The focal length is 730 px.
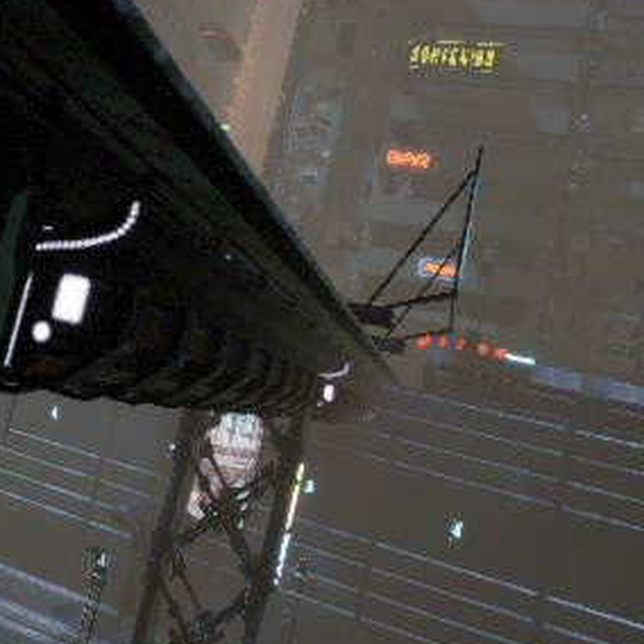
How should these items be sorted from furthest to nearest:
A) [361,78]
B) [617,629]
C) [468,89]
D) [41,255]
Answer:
[361,78]
[468,89]
[617,629]
[41,255]

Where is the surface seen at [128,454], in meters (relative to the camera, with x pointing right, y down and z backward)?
(-8.86, 5.90, -31.82)

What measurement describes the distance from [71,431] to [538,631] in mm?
20134

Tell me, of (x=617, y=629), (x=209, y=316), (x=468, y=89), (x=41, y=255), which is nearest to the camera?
(x=41, y=255)

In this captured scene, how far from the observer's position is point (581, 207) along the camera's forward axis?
4316 cm

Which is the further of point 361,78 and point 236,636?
point 361,78

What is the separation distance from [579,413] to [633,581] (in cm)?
587

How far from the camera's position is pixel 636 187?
42926 millimetres

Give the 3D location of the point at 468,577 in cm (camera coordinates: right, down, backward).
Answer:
(496, 932, -2925)

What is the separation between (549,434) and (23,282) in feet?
88.7

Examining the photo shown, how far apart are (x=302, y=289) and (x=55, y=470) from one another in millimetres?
25841

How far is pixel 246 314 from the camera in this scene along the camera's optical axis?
8852 millimetres

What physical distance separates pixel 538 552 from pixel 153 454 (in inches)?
608

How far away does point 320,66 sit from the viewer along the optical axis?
44818 millimetres

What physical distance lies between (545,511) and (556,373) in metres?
5.25

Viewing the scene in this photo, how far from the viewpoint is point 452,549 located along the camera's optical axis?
2966 cm

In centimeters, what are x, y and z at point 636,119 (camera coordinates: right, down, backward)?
(1647, -1131, -4351)

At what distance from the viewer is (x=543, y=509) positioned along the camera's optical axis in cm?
2927

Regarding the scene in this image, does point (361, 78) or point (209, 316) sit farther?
point (361, 78)

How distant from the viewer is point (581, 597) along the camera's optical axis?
28.9 metres

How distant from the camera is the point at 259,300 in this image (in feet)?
29.6

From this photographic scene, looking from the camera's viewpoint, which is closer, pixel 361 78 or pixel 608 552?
pixel 608 552

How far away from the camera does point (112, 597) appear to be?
31.0 metres
